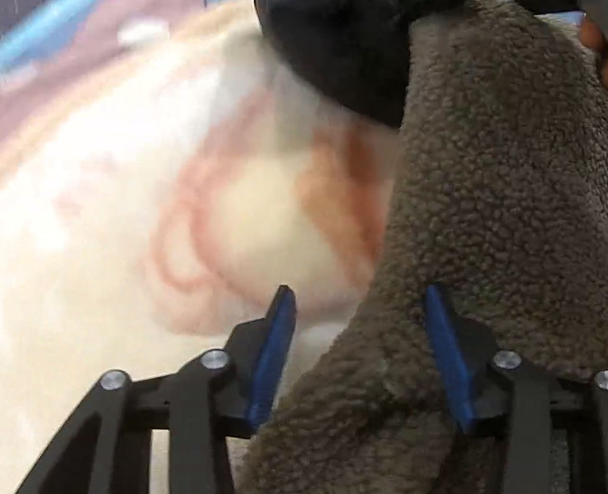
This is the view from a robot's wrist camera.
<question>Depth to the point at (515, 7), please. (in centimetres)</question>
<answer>11.0</answer>
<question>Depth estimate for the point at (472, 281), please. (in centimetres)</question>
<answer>11.0</answer>
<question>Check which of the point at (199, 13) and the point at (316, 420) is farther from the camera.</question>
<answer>point at (199, 13)</answer>
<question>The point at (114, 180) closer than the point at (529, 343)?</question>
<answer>no</answer>
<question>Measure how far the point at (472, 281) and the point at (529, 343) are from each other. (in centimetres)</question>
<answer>3.0</answer>
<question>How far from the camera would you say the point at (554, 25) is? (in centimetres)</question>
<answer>11.0</answer>
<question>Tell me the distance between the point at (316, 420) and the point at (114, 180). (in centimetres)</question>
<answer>17.7</answer>
